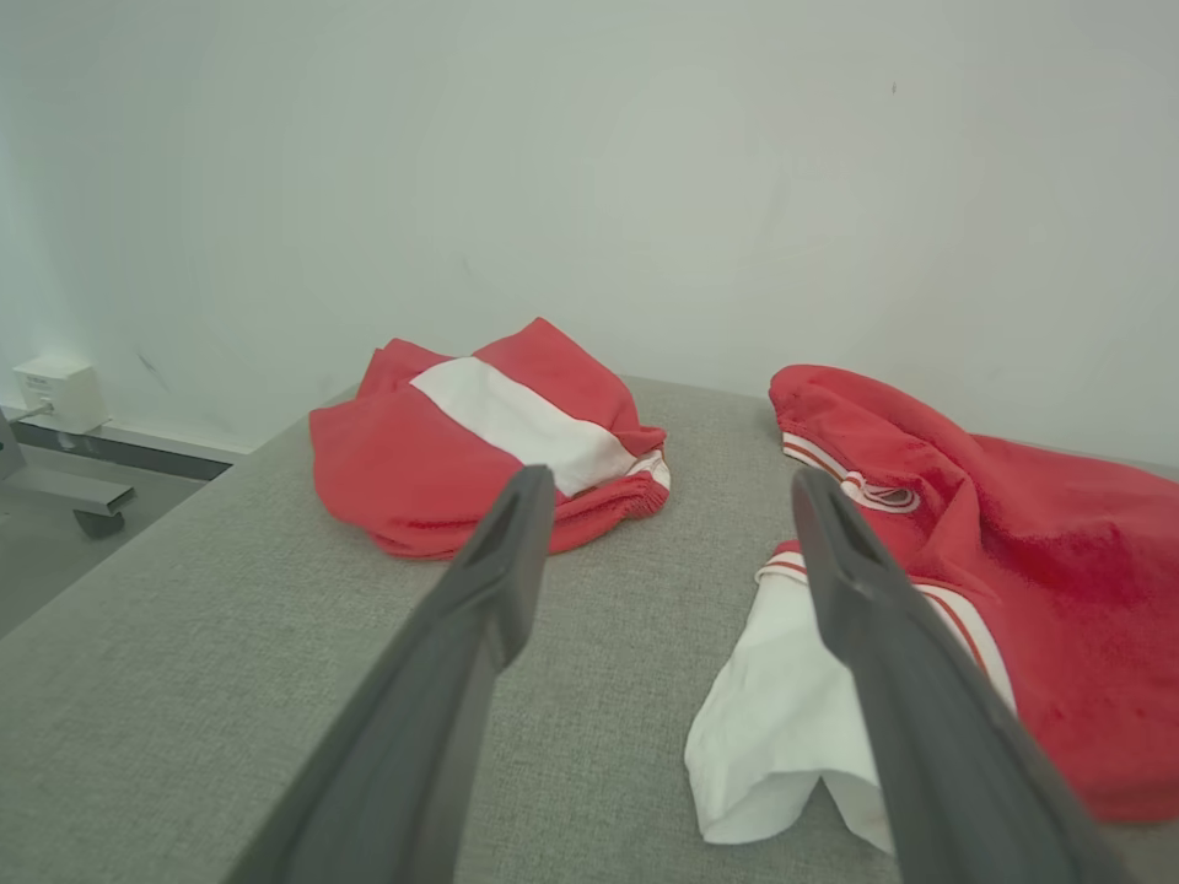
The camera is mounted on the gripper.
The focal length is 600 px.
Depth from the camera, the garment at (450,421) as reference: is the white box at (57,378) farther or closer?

Farther

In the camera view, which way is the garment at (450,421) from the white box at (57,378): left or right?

Right

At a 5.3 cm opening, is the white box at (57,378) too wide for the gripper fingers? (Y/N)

Y

